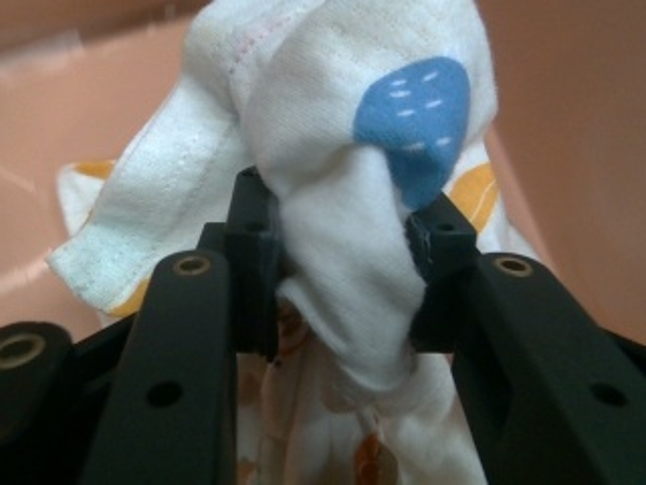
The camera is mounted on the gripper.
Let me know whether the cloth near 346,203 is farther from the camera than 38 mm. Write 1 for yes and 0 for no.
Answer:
1
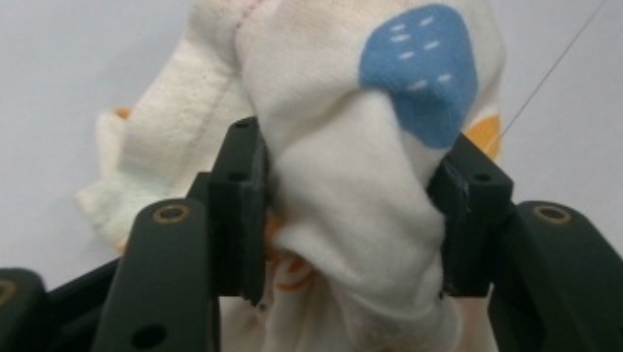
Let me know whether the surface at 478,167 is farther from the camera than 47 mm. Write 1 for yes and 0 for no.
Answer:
1
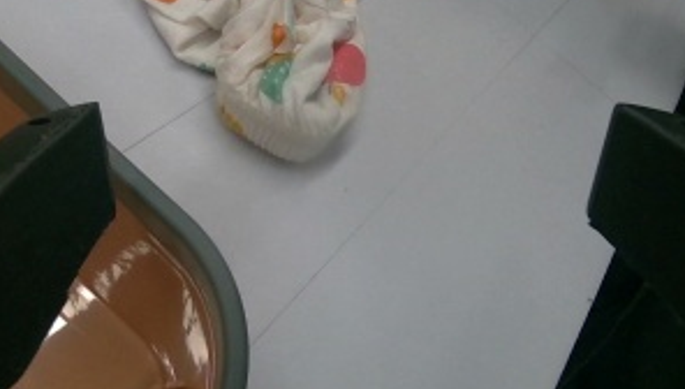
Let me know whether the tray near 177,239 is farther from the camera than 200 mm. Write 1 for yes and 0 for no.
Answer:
0
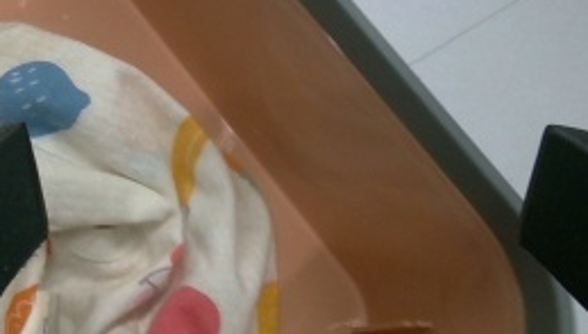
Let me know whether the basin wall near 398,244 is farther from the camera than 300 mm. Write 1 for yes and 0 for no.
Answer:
0
